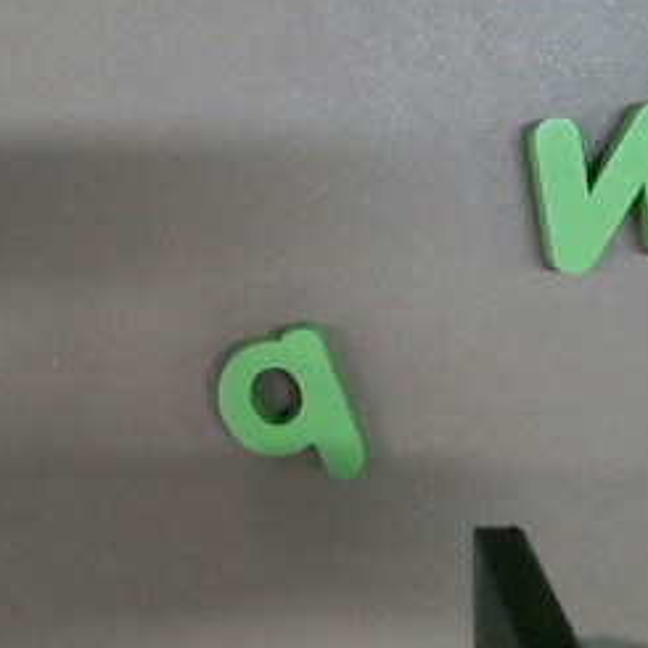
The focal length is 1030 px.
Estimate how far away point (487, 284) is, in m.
0.210
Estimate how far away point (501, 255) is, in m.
0.210
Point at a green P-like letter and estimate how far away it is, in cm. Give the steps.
Location: (318, 421)
Edge pixels: (234, 435), (345, 392)
Size in the image = √((345 - 234)² + (435 - 392)²) = 119 px
Physical size ≈ 2.4 cm
Distance = focal length × physical size / size in the image = 1030 × 2.4 / 119 = 20.8 cm
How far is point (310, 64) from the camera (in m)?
0.207
